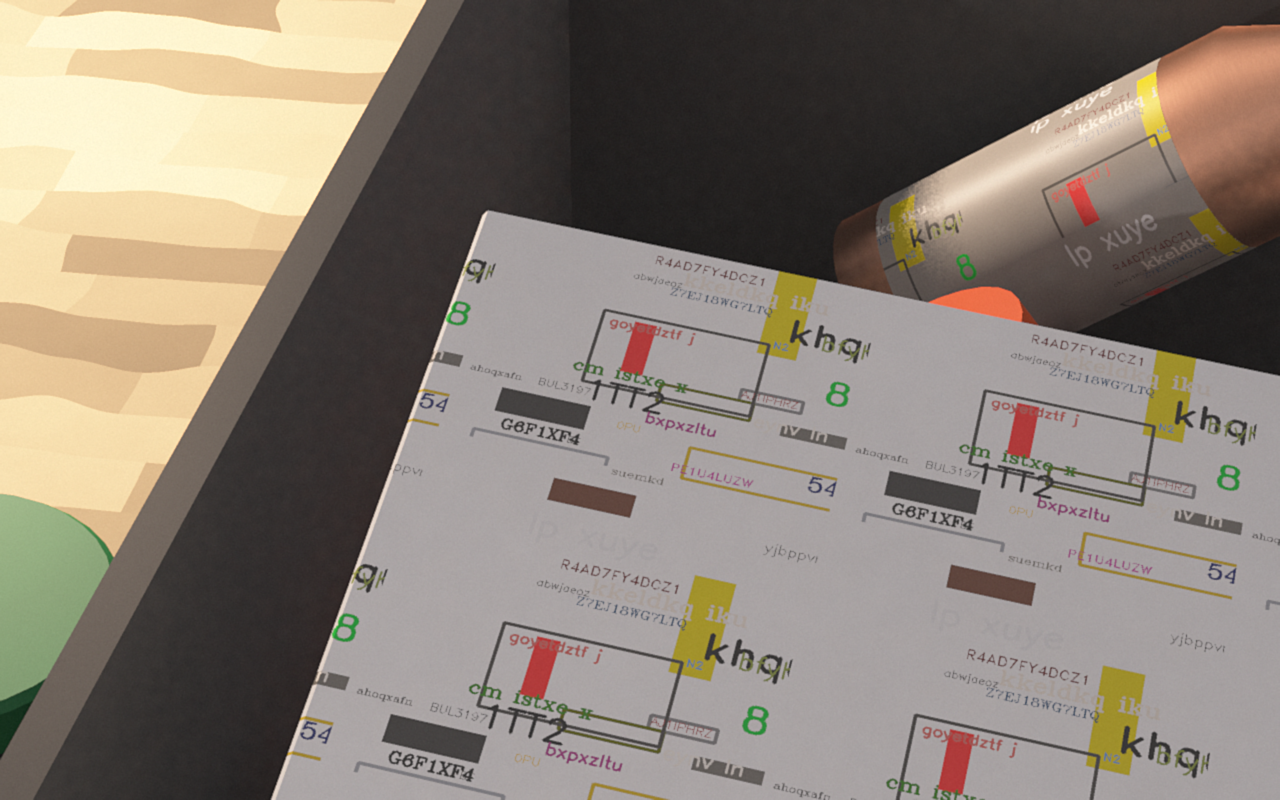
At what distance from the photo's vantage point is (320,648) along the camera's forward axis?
0.728 metres

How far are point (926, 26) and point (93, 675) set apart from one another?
403 millimetres

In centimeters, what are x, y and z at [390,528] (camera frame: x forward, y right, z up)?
(52.0, -4.3, -2.2)

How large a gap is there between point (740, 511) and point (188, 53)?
620 mm

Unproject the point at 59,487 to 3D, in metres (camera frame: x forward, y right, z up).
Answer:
(0.894, -0.172, -0.026)

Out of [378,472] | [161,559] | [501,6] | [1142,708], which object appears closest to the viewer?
[1142,708]

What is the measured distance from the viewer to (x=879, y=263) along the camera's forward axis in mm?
862

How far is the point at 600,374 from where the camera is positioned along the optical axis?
0.542 m

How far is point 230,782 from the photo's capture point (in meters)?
0.668

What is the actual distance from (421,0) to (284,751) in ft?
1.585

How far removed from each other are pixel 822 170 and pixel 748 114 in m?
0.029

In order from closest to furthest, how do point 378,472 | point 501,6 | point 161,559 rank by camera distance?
point 161,559
point 378,472
point 501,6

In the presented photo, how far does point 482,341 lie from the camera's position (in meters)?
0.546

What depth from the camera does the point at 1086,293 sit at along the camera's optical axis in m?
0.843

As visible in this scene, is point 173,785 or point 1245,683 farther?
point 173,785

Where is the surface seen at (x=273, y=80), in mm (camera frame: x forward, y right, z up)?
(1084, -132, 115)

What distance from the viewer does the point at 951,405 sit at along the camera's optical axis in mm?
541

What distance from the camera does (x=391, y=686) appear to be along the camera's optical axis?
0.500 meters

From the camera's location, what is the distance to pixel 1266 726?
0.503 meters

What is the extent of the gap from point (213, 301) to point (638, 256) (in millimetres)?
435

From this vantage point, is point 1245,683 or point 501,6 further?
point 501,6

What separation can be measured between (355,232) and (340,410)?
0.043 m

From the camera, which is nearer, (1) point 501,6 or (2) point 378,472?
(2) point 378,472
